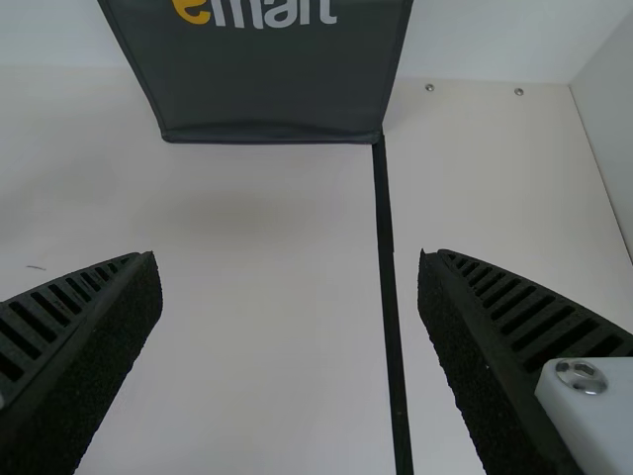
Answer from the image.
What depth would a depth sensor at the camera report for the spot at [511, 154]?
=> Approx. 54.5 cm
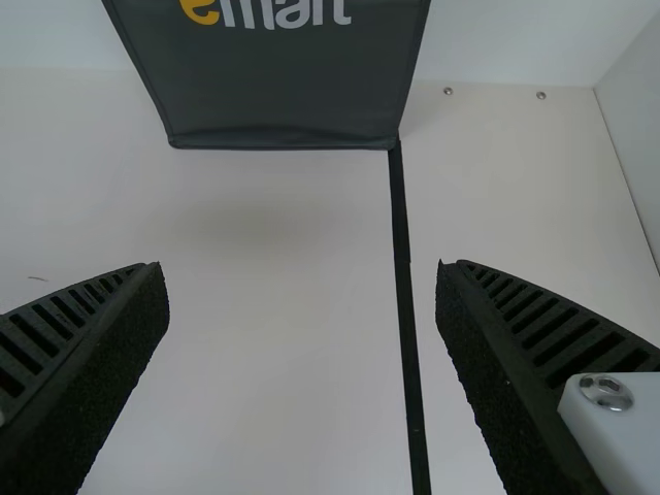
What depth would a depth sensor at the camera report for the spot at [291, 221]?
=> Approx. 48.7 cm
